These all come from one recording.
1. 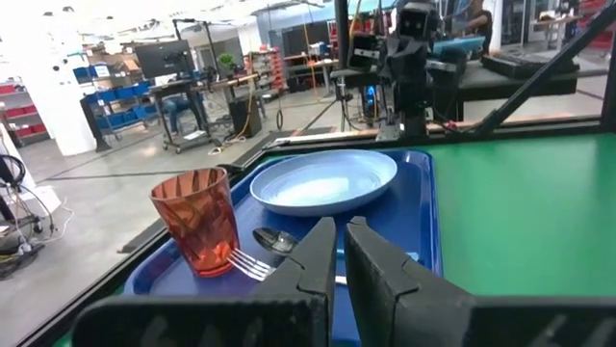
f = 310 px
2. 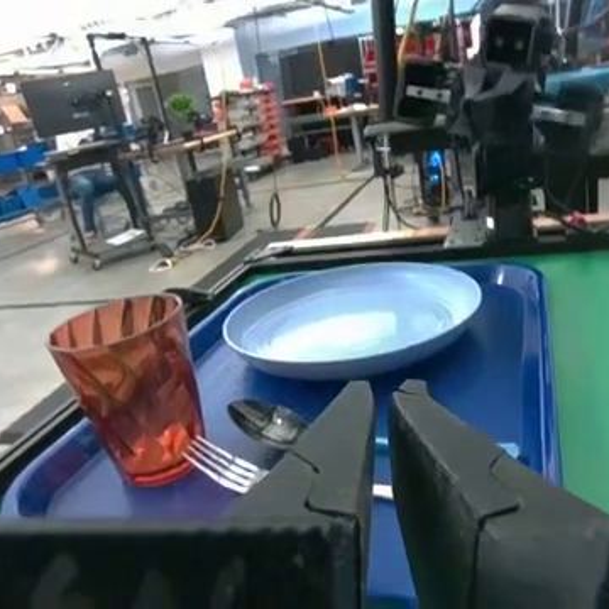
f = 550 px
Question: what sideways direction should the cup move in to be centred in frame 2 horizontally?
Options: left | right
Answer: right

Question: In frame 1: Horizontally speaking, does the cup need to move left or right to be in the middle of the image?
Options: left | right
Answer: right

